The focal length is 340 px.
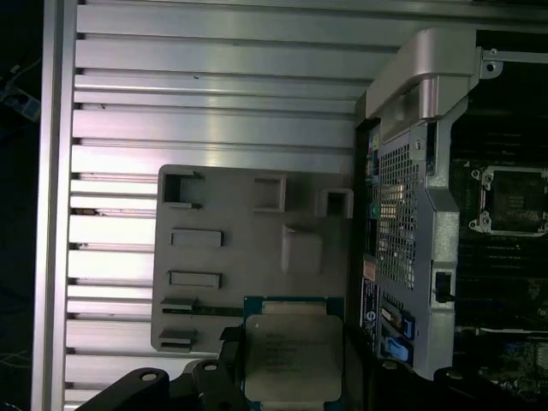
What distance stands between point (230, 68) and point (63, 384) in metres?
0.407

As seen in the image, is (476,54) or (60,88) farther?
(60,88)

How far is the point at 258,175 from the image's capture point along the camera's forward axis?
13.47 inches

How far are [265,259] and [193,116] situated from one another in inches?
7.04

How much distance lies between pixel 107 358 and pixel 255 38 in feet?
1.317

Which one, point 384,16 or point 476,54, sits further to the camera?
point 384,16

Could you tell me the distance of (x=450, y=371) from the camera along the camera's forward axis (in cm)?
10.5

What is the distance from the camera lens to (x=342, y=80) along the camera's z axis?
38.4cm

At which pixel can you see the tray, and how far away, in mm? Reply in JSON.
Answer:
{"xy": [231, 223], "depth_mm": 377}

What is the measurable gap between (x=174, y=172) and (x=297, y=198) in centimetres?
13.4

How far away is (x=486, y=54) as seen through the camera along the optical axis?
21.8 centimetres

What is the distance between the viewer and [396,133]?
289 mm

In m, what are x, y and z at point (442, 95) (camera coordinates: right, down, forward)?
(0.110, -0.075, 0.220)

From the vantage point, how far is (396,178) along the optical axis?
288 millimetres

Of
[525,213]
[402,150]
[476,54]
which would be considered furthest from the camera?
[525,213]

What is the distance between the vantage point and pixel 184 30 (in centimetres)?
38.0

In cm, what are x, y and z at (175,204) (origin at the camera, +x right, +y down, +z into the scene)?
(-9.8, -0.5, 33.9)

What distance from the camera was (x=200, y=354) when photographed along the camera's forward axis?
383 millimetres

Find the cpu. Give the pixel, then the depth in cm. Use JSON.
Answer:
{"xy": [293, 358], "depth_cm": 14.3}
